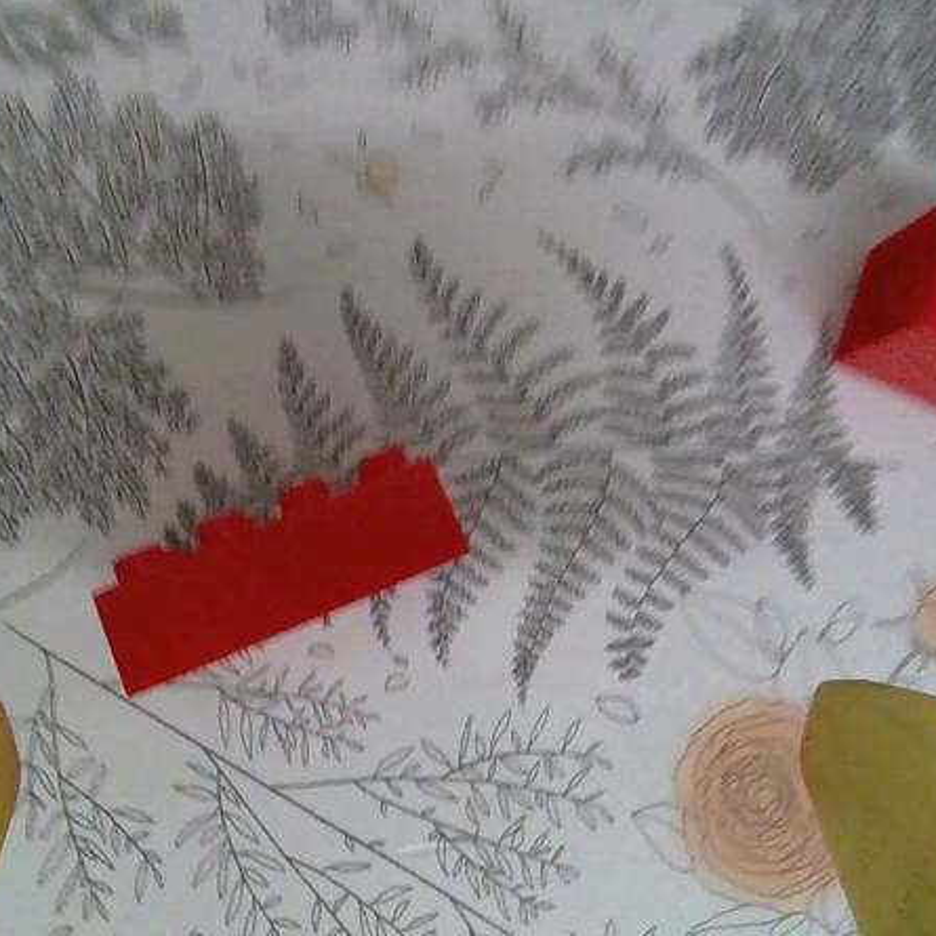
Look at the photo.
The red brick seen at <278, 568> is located 57 mm from the end effector's fingertips.
